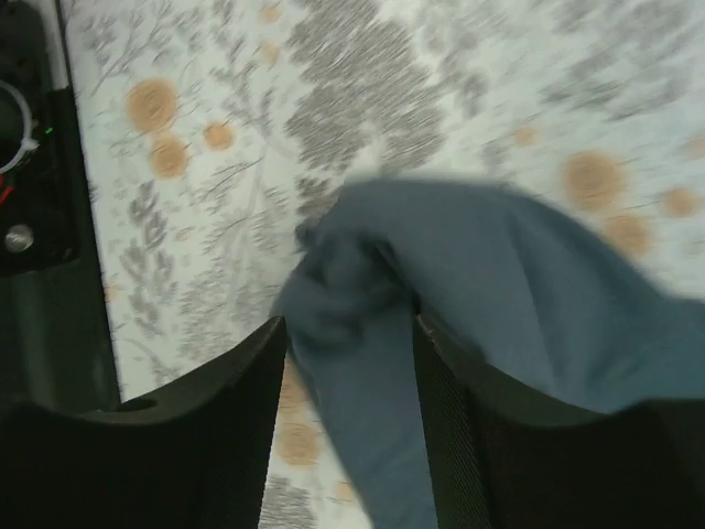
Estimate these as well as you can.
Prompt: How far to go forward till I'm level with the fabric near (522, 285), in centimetres?
Response: 7.2 centimetres

Prompt: Which way should I jog the tool to line it up with the fabric near (522, 285), left or right?
Response: right

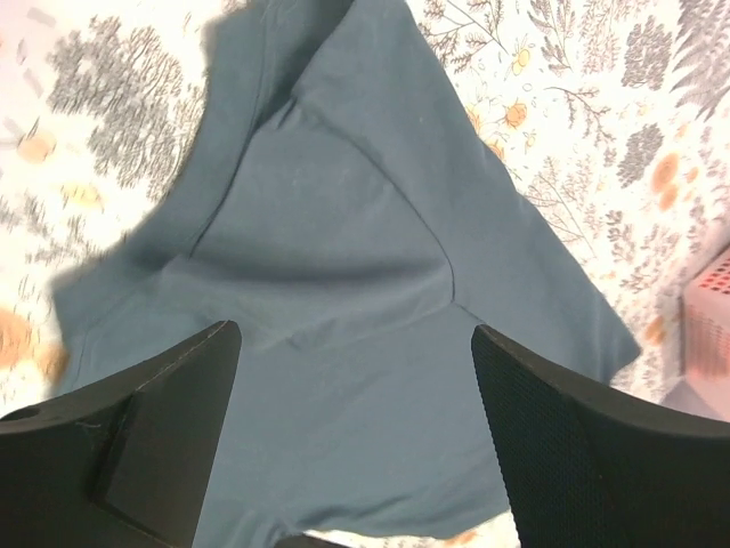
Prompt: How far to go forward till I'm level with the fabric near (354, 234), in centimetres?
Response: 13.8 centimetres

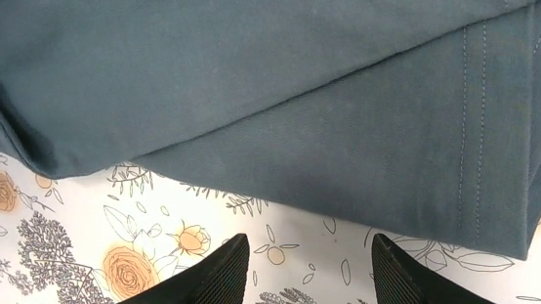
Prompt: How far to go forward till I'm level with the fabric near (152, 59), in centimetres?
Response: 7.4 centimetres

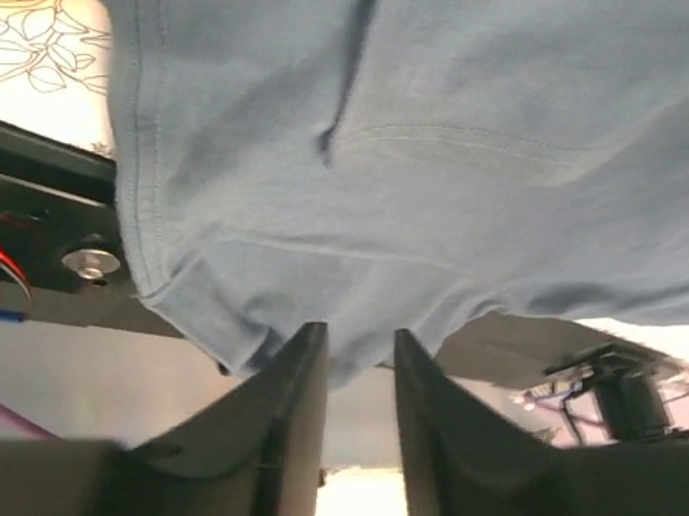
Prompt: How far to go forward till I'm level with the cloth near (423, 108), in centimetres?
Response: 7.9 centimetres

